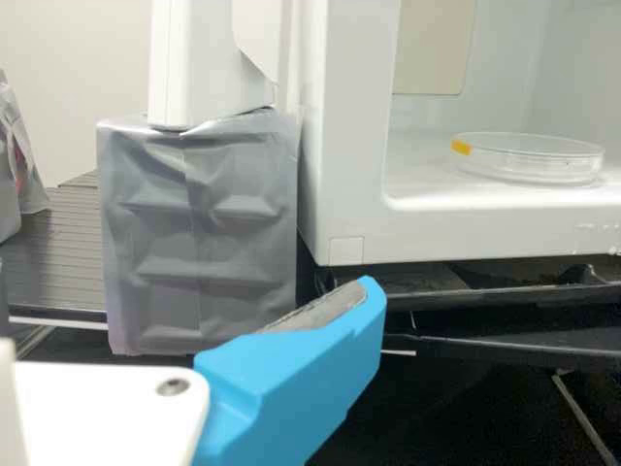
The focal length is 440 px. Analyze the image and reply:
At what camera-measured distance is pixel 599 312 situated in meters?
0.256

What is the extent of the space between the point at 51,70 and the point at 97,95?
0.269ft

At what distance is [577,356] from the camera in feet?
0.729

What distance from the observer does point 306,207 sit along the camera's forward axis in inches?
9.73

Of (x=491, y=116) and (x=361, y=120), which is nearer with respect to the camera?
(x=361, y=120)

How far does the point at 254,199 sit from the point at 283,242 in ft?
0.087

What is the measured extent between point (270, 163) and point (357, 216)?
5.8 centimetres

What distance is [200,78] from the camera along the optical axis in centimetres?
19.9

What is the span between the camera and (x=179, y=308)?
0.234 metres

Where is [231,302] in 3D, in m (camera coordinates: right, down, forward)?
(-0.042, 0.037, 0.232)

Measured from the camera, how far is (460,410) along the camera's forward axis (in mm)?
407

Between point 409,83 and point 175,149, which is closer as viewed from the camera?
point 175,149

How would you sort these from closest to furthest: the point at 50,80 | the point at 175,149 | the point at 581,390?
the point at 175,149 < the point at 581,390 < the point at 50,80

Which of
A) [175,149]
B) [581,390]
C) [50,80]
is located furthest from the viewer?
[50,80]

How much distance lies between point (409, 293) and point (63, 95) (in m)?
0.748

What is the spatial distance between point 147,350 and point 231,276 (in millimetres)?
67

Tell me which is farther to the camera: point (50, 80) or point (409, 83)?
point (50, 80)

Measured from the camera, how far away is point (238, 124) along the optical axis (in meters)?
0.202

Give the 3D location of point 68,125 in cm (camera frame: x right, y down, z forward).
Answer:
(-42.1, -18.6, 76.6)

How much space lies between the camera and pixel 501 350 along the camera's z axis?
8.81 inches

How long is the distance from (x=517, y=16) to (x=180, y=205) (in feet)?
1.418

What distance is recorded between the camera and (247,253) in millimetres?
223

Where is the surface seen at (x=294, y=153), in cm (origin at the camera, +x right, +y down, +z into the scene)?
(-0.8, -3.8, 21.3)
